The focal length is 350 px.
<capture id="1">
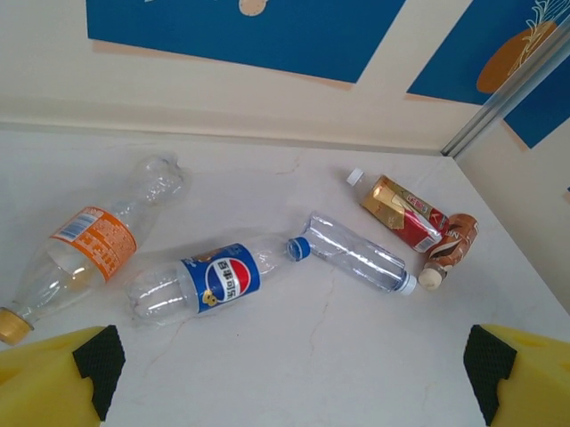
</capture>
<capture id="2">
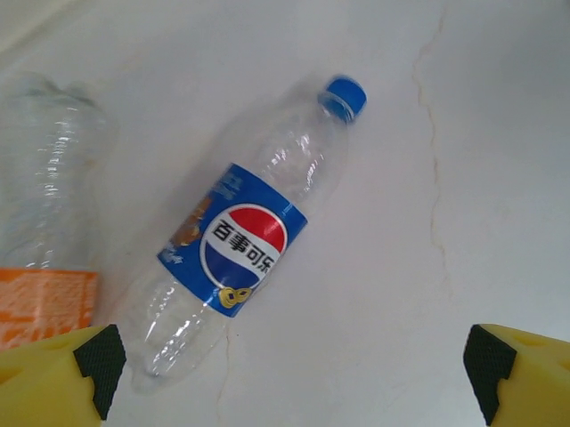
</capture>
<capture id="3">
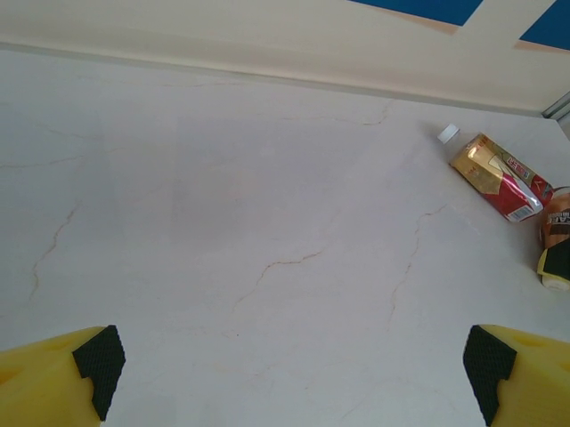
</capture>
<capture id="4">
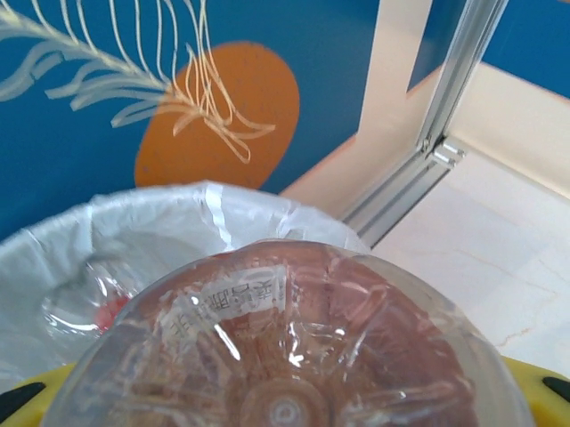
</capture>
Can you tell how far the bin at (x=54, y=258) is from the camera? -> Around 198 millimeters.
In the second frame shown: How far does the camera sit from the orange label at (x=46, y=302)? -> Close to 198 millimeters.
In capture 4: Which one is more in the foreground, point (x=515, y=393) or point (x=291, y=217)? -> Point (x=515, y=393) is nearer the lens.
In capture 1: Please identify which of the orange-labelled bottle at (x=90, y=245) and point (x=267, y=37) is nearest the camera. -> It's the orange-labelled bottle at (x=90, y=245).
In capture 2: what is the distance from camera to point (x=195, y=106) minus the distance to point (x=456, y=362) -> The gap is 52 millimeters.
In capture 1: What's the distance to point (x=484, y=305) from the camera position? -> Roughly 584 millimeters from the viewpoint.
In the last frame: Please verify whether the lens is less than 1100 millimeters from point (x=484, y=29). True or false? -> true
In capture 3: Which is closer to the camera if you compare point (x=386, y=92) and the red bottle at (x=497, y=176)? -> It's the red bottle at (x=497, y=176).
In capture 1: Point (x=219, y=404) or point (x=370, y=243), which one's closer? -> Point (x=219, y=404) is the nearer one.
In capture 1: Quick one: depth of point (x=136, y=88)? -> Estimated at 496 millimeters.
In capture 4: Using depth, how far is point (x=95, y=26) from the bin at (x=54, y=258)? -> Roughly 127 millimeters in a straight line.
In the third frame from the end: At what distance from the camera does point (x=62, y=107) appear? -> 235 millimeters, roughly.
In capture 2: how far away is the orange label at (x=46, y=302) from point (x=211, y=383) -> I'd say 115 millimeters.
